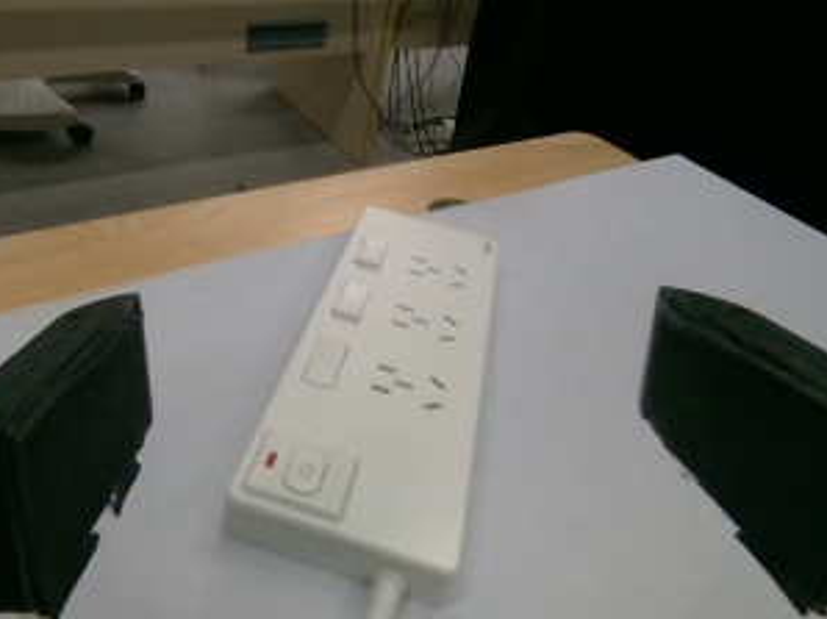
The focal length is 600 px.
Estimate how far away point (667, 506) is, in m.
0.262
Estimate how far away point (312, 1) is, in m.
1.413
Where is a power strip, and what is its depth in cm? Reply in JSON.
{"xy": [376, 381], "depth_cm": 26.3}
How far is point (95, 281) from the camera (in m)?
0.360
